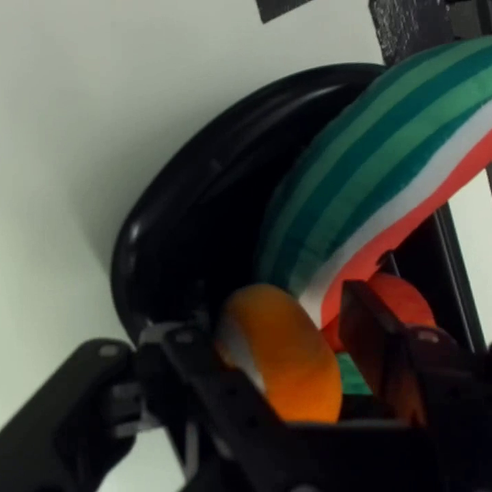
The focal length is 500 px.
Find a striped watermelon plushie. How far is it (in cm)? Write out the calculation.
Location: (354, 160)
Endpoints: (346, 107), (440, 205)
Size in the image = sqrt((440 - 346)^2 + (205 - 107)^2) = 136 px
Physical size ≈ 4.4 cm
Distance = focal length * physical size / size in the image = 500 * 4.4 / 136 = 16.2 cm
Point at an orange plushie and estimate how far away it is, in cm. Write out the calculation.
Location: (285, 348)
Endpoints: (229, 299), (339, 411)
Size in the image = sqrt((339 - 229)^2 + (411 - 299)^2) = 157 px
Physical size ≈ 4.9 cm
Distance = focal length * physical size / size in the image = 500 * 4.9 / 157 = 15.6 cm
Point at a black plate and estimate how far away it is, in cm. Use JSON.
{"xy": [134, 235], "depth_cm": 16.1}
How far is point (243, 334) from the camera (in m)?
0.159
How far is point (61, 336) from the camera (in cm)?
18.5
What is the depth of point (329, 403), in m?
0.150
